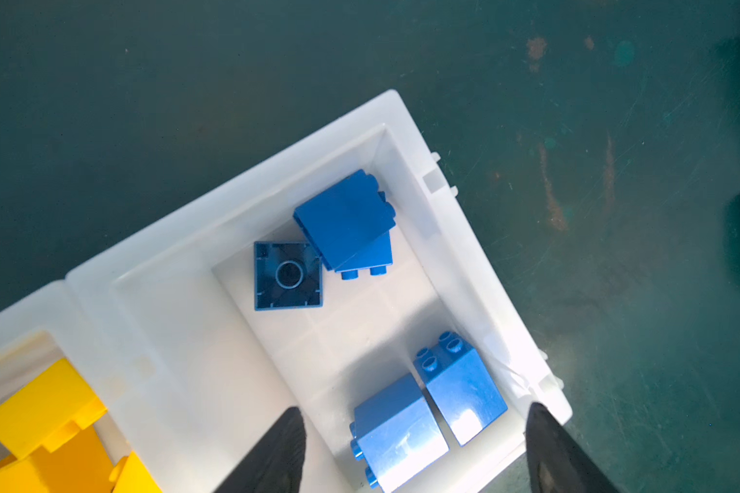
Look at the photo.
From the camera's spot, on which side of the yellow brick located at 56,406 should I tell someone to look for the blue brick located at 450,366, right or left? Right.
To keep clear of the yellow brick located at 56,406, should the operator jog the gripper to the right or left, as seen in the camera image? Right.
